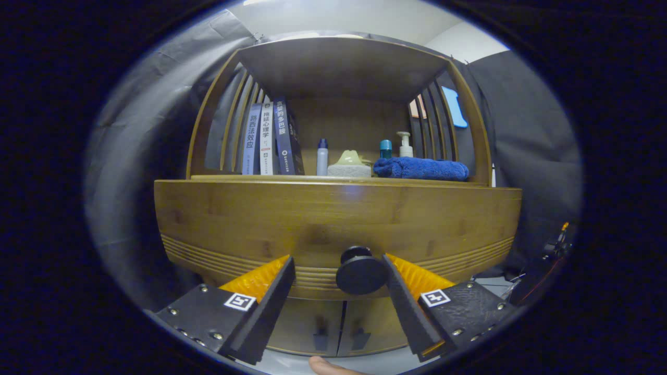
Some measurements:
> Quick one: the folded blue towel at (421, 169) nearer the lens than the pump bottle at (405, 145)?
yes
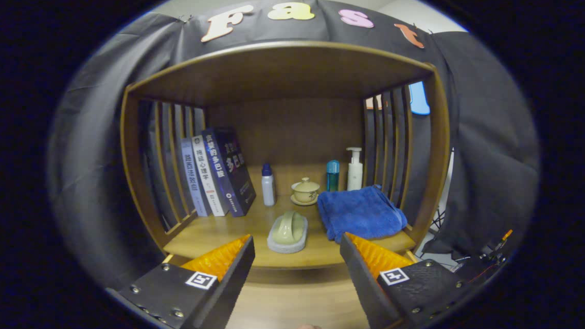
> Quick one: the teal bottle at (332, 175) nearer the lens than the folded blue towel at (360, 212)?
no
